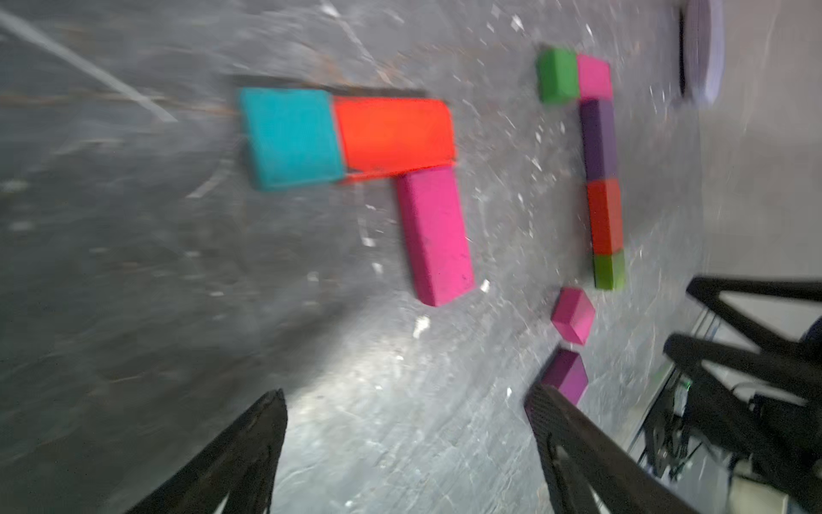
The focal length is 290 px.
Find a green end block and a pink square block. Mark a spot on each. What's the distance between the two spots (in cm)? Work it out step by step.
Green end block: at (558, 72), depth ≈ 19.8 cm
Pink square block: at (572, 318), depth ≈ 21.3 cm
Difference in the image plane ≈ 16.3 cm
Depth difference = 21.3 − 19.8 = 1.5 cm
Total distance = √(difference in the image plane² + depth difference²) = √(16.3² + 1.5²) = 16.4 cm
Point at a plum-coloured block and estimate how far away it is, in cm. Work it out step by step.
Pixel: (426, 188)
Edges: (423, 169), (447, 302)
Size in pixels = √((447 − 423)² + (302 − 169)²) = 135 px
True size ≈ 6.1 cm
Depth = focal length × true size / size in pixels = 290 × 6.1 / 135 = 13.1 cm
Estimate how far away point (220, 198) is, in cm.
10.1
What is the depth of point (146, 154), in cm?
9.0
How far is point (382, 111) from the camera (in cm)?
12.0
